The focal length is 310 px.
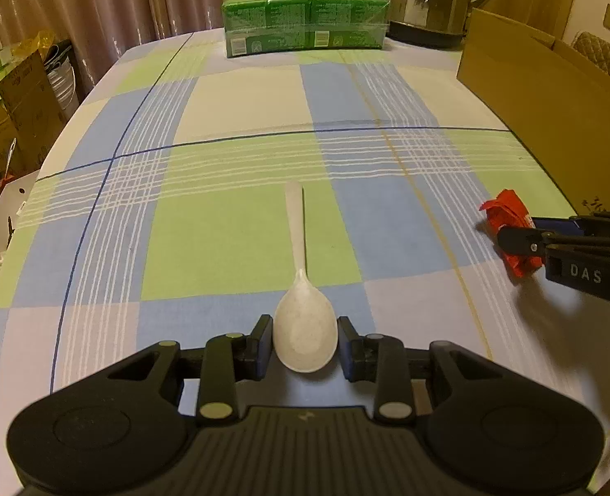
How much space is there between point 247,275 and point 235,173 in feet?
0.341

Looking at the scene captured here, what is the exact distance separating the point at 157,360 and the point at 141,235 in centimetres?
16.6

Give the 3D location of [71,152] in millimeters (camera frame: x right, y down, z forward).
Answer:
(-295, -121, 290)

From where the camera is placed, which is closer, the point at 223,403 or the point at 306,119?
the point at 223,403

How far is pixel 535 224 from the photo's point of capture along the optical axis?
191 mm

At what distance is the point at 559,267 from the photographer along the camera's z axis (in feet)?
0.405

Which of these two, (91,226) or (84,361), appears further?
(91,226)

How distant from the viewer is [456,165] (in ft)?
0.877

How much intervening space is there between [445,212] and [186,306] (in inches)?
8.15

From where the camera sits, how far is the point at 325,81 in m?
0.356

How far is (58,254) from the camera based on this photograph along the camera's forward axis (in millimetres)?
206

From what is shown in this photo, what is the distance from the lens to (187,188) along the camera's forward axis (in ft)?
0.812

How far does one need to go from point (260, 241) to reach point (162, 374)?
14.6cm

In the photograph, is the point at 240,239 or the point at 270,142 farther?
the point at 270,142

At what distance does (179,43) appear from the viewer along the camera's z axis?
1.583ft

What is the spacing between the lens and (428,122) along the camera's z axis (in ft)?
1.014

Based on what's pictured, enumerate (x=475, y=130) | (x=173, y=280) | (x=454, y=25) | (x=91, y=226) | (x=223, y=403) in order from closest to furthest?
(x=223, y=403)
(x=173, y=280)
(x=91, y=226)
(x=475, y=130)
(x=454, y=25)

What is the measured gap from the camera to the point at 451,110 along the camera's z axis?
1.083 ft

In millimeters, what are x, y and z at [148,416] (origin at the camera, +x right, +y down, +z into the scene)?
(-34, 37, 53)

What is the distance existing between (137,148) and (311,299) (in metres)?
0.258

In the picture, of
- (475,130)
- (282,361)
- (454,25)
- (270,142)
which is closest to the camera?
(282,361)

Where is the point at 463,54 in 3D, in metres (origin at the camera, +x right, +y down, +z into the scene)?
(0.241, -0.297, 0.354)
